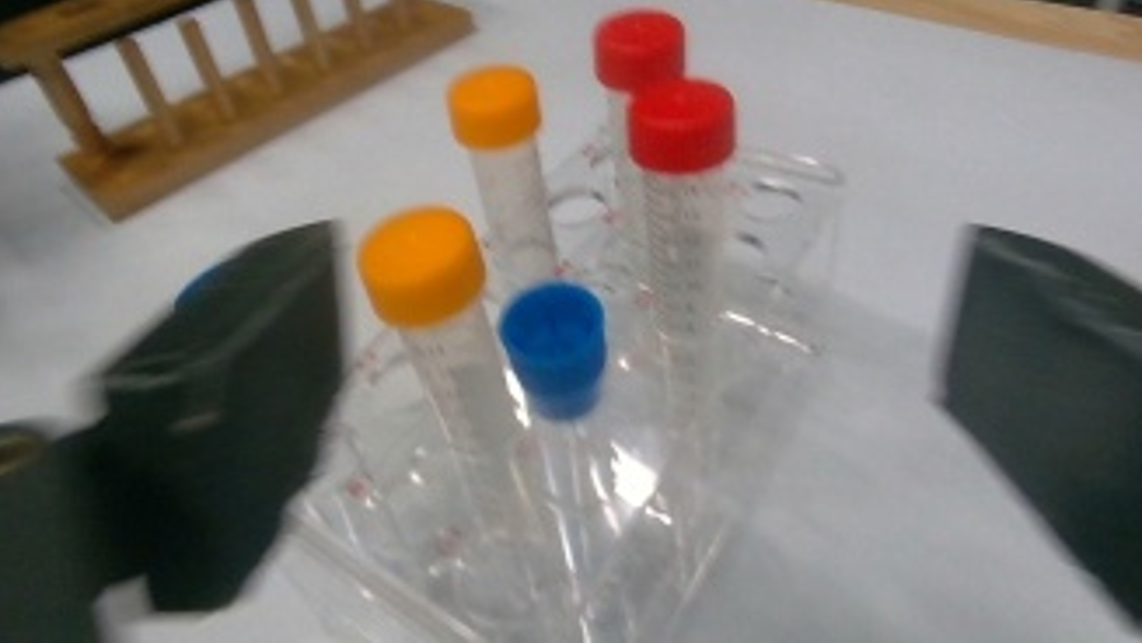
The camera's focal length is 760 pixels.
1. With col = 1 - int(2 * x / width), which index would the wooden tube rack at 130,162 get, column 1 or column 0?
column 1
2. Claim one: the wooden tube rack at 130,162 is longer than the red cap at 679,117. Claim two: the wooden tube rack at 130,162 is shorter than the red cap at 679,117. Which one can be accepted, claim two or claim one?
claim one
